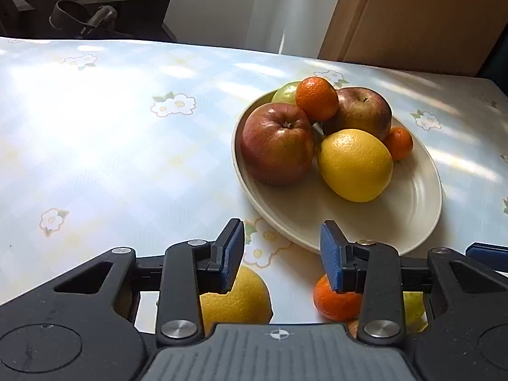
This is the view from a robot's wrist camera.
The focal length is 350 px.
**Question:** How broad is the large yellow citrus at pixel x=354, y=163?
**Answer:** Approximately 2.5 inches.

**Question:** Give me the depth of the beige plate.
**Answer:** Around 11.6 inches.

